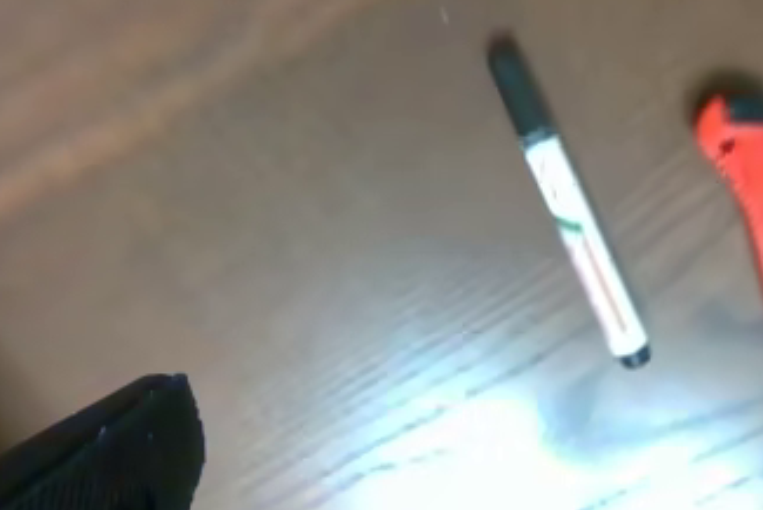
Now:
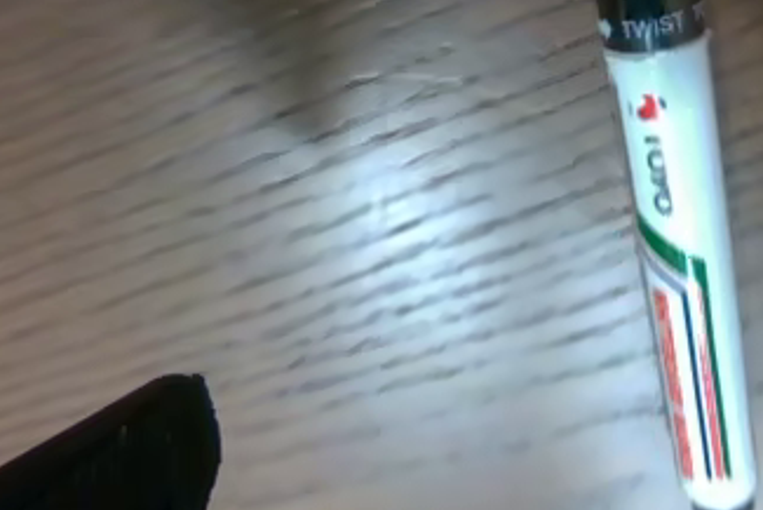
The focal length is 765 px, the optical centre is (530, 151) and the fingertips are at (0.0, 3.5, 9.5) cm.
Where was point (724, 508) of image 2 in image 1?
[631, 352]
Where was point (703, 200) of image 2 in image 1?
[572, 195]
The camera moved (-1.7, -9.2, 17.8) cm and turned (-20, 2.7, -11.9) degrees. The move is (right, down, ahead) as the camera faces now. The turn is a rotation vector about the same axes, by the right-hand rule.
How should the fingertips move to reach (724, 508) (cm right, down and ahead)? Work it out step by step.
Match in image 1: (631, 352)
Lens distortion: small
Without the rotation = (631, 352) rotated by (20, -2.7, 11.9) degrees = (577, 94)
Parallax in y = 94 - 508 = -414 px
Pixels from centre = 94 - 151 = -57 px
Depth = (focal length * move down - pixels from centre * move ahead) / parallax = (765 * (-9.2) - (-57) * 17.8) / (-414) = (-7038 - (-1014.6)) / (-414) = -6023.4 / (-414) = 14.5 cm
Right of the camera = (x - centre x) * depth / focal length = (724 - 530) * 14.5 / 765 = 3.7 cm
Down from the camera = (y - centre y) * depth / focal length = (508 - 151) * 14.5 / 765 = 6.8 cm
Offset = (right, down, depth) - fingertips = (3.7, 6.8, 14.5) - (0.0, 3.5, 9.5) = (3.7, 3.3, 5.0) cm
If I closed now, would that point be between the fingertips? no
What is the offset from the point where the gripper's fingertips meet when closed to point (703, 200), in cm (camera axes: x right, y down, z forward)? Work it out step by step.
Match in image 1: (572, 195)
Lens distortion: small
Without the rotation = (572, 195) rotated by (20, -2.7, 11.9) degrees = (555, -72)
Parallax in y = -72 - 200 = -272 px
Pixels from centre = -72 - 151 = -223 px
Depth = (focal length * move down - pixels from centre * move ahead) / parallax = (765 * (-9.2) - (-223) * 17.8) / (-272) = (-7038 - (-3969.4)) / (-272) = -3068.6 / (-272) = 11.3 cm
Right of the camera = (x - centre x) * depth / focal length = (703 - 530) * 11.3 / 765 = 2.6 cm
Down from the camera = (y - centre y) * depth / focal length = (200 - 151) * 11.3 / 765 = 0.7 cm
Offset = (right, down, depth) - fingertips = (2.6, 0.7, 11.3) - (0.0, 3.5, 9.5) = (2.6, -2.8, 1.8) cm
If I closed now, would that point be between the fingertips? no
